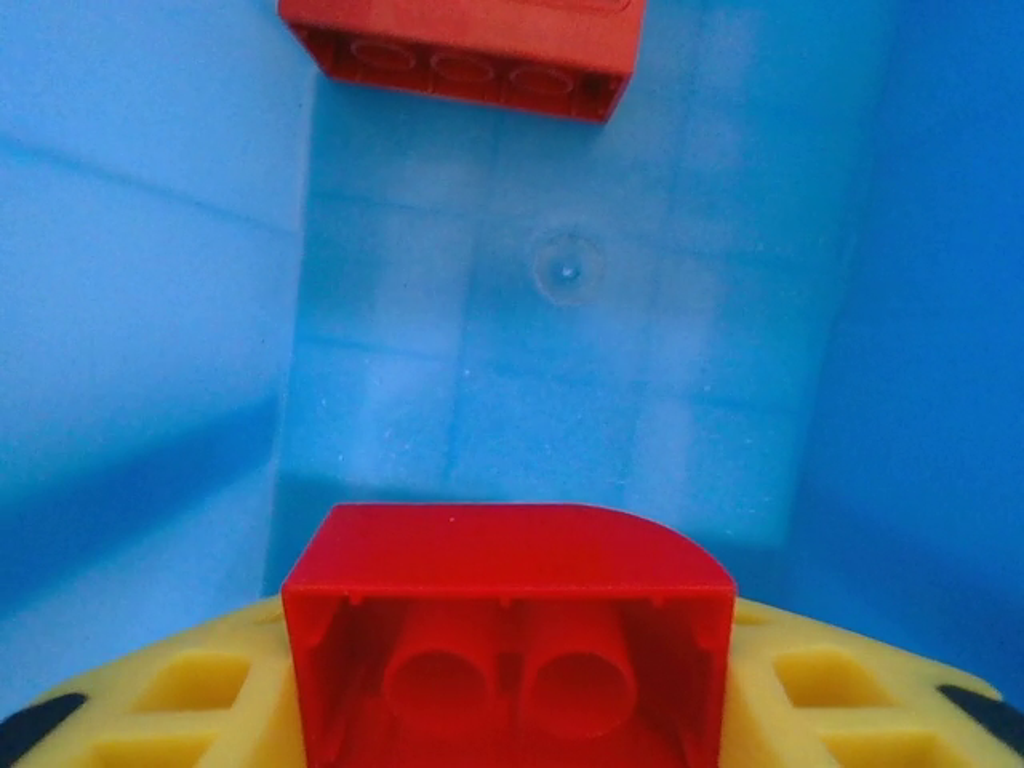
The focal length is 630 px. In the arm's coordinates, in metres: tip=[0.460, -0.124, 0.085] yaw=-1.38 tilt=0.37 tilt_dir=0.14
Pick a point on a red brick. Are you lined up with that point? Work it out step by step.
Red brick: pixel (509, 640)
Where the gripper would land: (508, 623)
Error right in the picture ≈ 0.000 m
Error up in the picture ≈ 0.011 m (as if seen from straight overhead; perspective puts the point's pixel below the landing spot)
Picture right, in the arm's axes = (cos(yaw), sin(yaw)) = (cos(-1.38), sin(-1.38)) = (0.190, -0.982)
Picture up, in the arm's axes = (-sin(yaw), cos(yaw)) = (0.982, 0.190)
Move = error right * picture right + error up * picture up = 0.000 * (0.190, -0.982) + 0.011 * (0.982, 0.190) = (0.011, 0.002) m
New position = tip + move = (0.460, -0.124) + (0.011, 0.002) = (0.471, -0.122) m
Distance to move = sqrt(0.011^2 + 0.002^2) = 0.011 m
Lined up (within 0.02 m)? 0.011 < 0.02, so yes
